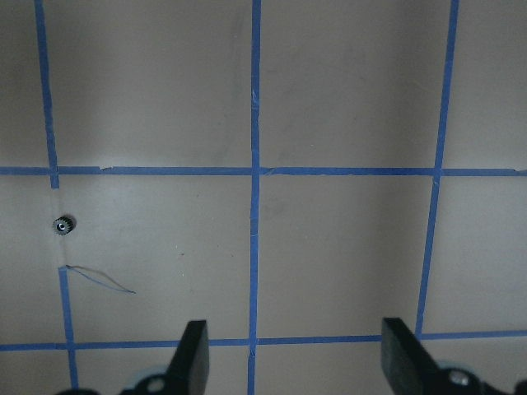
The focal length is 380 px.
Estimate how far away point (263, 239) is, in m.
0.503
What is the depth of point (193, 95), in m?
0.457
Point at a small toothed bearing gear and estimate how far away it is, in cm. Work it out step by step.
Position in the image: (64, 224)
Endpoints: (54, 230), (74, 220)
Apparent size = √((74 − 54)² + (230 − 220)²) = 22 px
True size ≈ 2.7 cm
Distance from the camera = focal length × true size ÷ apparent size = 380 × 2.7 ÷ 22 = 46.6 cm
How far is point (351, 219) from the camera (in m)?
0.506
